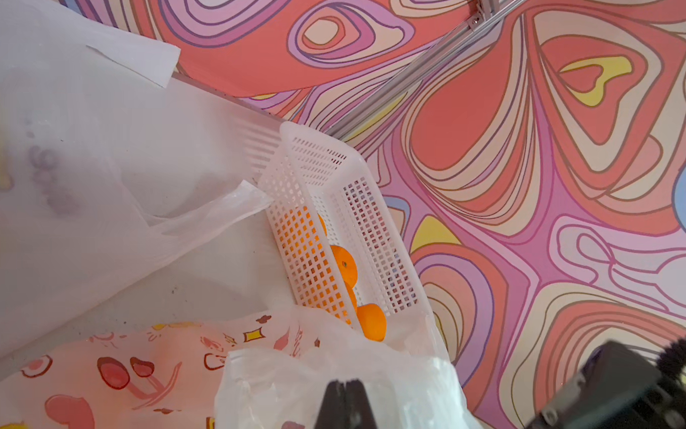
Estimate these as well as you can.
Operator: farther from camera: the spot at pixel column 286, row 241 than the spot at pixel column 519, row 352?
Robot: No.
Operator: What depth does the camera see the spot at pixel column 50, row 63 at? Tell me briefly.
Robot: 34.9 centimeters from the camera.
Operator: Guess how far the spot at pixel column 13, row 334 is from the lens. Tell me briefly.
Robot: The spot at pixel column 13, row 334 sits about 23.4 centimeters away.
Operator: Give me the depth of the spot at pixel column 27, row 142. Tell me briefly.
Robot: Estimated at 29.6 centimeters.
Operator: How much further away from here is the spot at pixel column 304, row 31 than the spot at pixel column 185, row 141? Tell me briefly.
Robot: Looks like 12.7 centimeters.
Operator: The spot at pixel column 304, row 31 from the spot at pixel column 13, row 334, distance? Tell me briefly.
Robot: approx 53.9 centimeters
